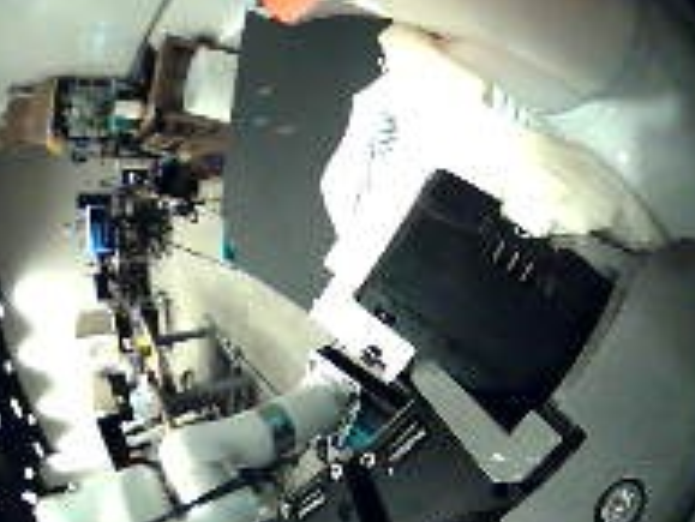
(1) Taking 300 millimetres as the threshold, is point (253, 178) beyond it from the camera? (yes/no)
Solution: yes
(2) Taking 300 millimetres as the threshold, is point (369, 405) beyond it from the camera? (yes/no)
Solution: yes
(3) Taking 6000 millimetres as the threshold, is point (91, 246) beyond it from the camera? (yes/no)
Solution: no
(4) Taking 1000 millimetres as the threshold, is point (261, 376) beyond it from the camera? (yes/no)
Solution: yes
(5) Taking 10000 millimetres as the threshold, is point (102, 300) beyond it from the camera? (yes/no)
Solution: no
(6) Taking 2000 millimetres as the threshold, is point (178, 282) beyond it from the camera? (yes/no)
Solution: yes
